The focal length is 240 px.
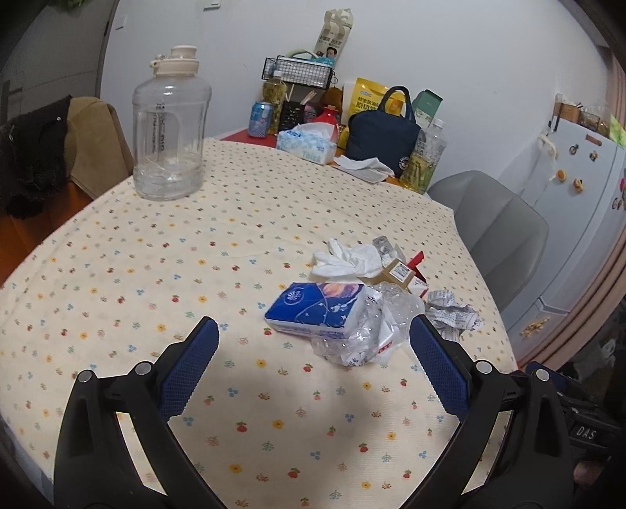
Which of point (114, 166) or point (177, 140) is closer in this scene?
point (177, 140)

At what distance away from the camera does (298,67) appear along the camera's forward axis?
69.5cm

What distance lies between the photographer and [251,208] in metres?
0.339

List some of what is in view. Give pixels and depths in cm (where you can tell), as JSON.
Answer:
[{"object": "small brown box", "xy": [397, 272], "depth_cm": 25.9}, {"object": "tissue box", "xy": [307, 143], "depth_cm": 54.6}, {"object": "big clear water jug", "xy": [168, 133]}, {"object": "blue tissue pack", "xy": [317, 309], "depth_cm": 17.9}, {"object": "white tissue", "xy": [348, 260], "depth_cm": 26.2}, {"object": "flowered tablecloth", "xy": [157, 282], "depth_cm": 19.6}]

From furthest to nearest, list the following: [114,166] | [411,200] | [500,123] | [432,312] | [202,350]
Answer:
[500,123]
[411,200]
[114,166]
[432,312]
[202,350]

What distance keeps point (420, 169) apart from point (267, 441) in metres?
0.682

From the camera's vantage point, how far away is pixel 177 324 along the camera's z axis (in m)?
0.172

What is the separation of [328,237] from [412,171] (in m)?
0.437

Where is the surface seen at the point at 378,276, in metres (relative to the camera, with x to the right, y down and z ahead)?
(0.071, 0.028, 0.256)

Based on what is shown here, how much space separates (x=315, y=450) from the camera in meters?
0.123

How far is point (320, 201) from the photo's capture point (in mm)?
405

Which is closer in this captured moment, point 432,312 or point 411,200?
point 432,312

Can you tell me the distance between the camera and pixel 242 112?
918mm

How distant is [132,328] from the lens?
0.152m

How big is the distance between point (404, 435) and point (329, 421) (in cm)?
6.6

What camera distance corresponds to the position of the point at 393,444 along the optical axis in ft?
0.436

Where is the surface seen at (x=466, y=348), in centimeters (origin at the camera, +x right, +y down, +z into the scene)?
(18.5, 11.7, 22.8)

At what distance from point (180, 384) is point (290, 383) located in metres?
0.113
